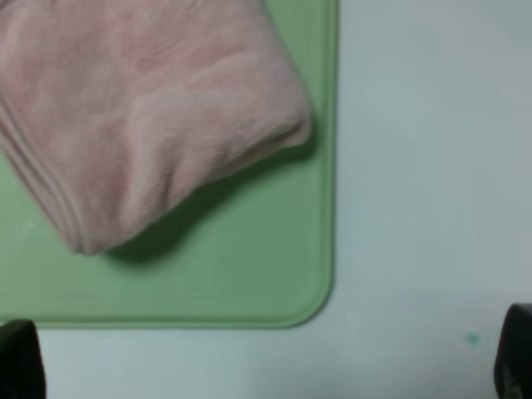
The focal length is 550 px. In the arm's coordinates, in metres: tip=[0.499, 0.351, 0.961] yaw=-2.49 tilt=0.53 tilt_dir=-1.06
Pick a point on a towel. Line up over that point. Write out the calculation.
Towel: at (119, 104)
Going straight down, the gripper lands at: (223, 310)
Gap right in the image ≈ -0.062 m
Gap up in the image ≈ 0.123 m
Image right, in the arm's axes = (cos(yaw), sin(yaw)) = (cos(-2.49), sin(-2.49)) = (-0.795, -0.606)
Image up, in the arm's axes = (-sin(yaw), cos(yaw)) = (0.606, -0.795)
Move = gap right · image right + gap up · image up = -0.062 · (-0.795, -0.606) + 0.123 · (0.606, -0.795) = (0.124, -0.060) m
Target = tip + move = (0.499, 0.351) + (0.124, -0.060) = (0.623, 0.291) m
Length of the move = √(0.124² + (-0.060)²) = 0.138 m
Already lined up (within 0.02 m)? 0.138 ≥ 0.02, so no
